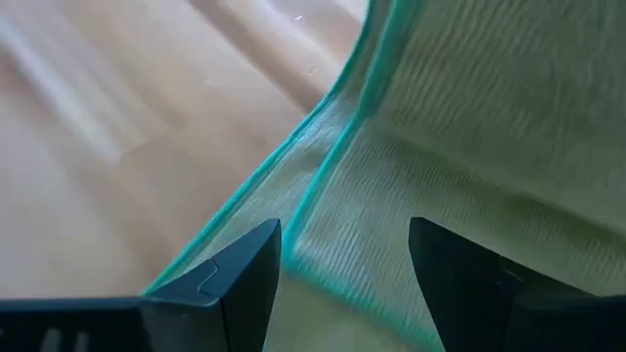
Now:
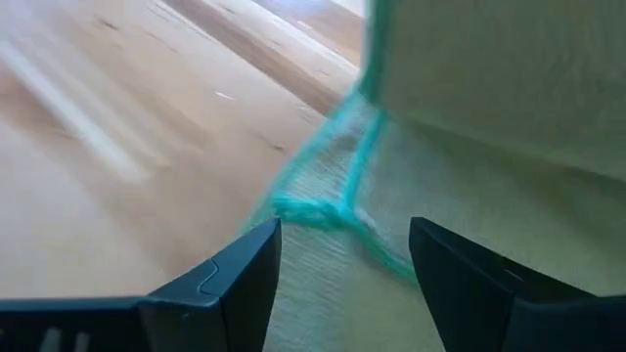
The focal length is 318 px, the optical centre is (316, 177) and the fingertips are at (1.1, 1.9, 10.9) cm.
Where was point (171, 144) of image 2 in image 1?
[150, 124]
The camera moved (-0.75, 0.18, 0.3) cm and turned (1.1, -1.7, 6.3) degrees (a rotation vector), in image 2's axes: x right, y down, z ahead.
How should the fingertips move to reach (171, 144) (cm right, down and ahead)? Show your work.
In image 1: (150, 124)
Lens distortion: small, but the parallax is too slight for a reliable depth
Depth by eye ≈ 14.0 cm
Right of the camera = (x − centre x) × depth ÷ focal length = (171 − 316) × 14.0 ÷ 318 = -6.4 cm
Down from the camera = (y − centre y) × depth ÷ focal length = (144 − 177) × 14.0 ÷ 318 = -1.5 cm
Offset = (right, down, depth) − fingertips = (-6.4, -1.5, 14.0) − (1.1, 1.9, 10.9) = (-7.5, -3.4, 3.1) cm
Would the fingertips close on that exact spot? no
